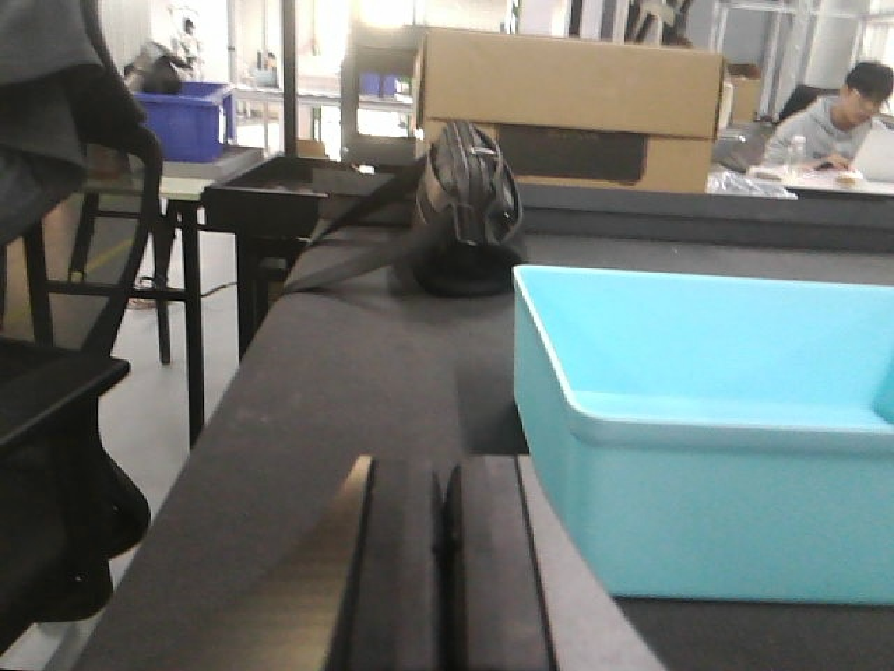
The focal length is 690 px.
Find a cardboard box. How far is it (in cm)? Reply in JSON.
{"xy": [584, 112], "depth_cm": 108.7}
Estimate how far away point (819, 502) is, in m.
0.313
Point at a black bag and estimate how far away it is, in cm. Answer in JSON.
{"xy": [461, 248], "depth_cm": 73.2}
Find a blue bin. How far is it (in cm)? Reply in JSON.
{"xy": [696, 503], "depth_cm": 31.2}
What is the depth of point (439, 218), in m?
0.718
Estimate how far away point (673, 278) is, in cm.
51.9
